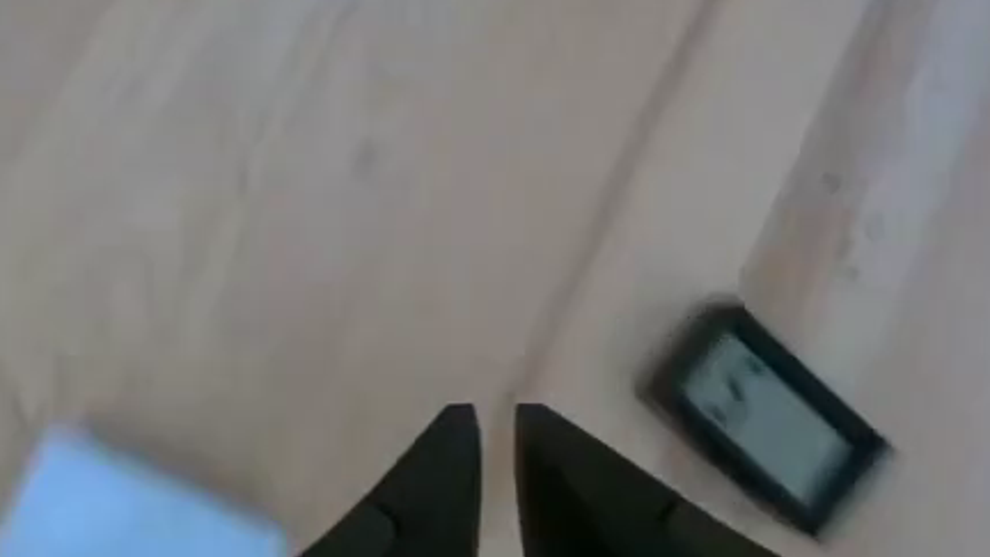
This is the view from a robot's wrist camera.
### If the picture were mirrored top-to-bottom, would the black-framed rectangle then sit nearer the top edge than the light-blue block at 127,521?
no

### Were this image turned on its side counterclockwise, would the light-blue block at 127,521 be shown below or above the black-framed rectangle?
below

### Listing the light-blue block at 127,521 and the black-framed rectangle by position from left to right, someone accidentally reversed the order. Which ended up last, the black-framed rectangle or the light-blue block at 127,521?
the light-blue block

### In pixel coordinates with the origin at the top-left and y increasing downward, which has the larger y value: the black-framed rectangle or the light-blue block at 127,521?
the light-blue block

